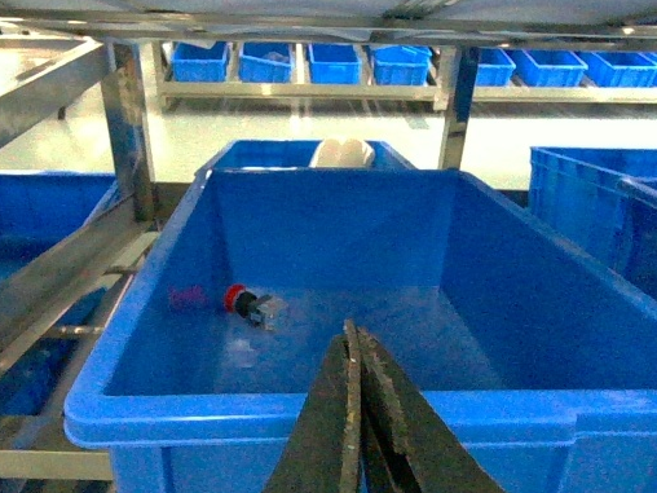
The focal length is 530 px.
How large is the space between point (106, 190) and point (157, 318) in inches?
35.03

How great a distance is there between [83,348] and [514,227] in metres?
0.585

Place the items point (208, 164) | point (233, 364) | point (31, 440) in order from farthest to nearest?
point (208, 164)
point (233, 364)
point (31, 440)

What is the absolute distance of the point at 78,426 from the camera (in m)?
0.227

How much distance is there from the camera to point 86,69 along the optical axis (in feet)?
2.830

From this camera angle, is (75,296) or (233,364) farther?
(75,296)

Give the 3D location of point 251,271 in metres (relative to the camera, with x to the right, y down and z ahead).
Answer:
(-0.108, 0.034, 0.729)

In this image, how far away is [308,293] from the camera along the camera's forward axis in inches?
28.52

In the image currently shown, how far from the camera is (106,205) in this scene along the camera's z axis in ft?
3.597

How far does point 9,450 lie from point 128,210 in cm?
67.3

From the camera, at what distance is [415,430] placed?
7.3 centimetres

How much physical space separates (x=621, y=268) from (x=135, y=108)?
89.4 centimetres

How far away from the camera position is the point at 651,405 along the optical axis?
25.3 centimetres

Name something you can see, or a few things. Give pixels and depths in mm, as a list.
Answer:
- blue bin [270, 413]: 237 mm
- red button [245, 302]: 646 mm

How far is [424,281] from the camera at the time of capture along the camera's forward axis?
742 mm

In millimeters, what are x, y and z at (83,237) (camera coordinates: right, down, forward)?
(-404, -15, 840)

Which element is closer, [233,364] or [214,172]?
[233,364]

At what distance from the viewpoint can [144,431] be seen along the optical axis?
23.0 centimetres
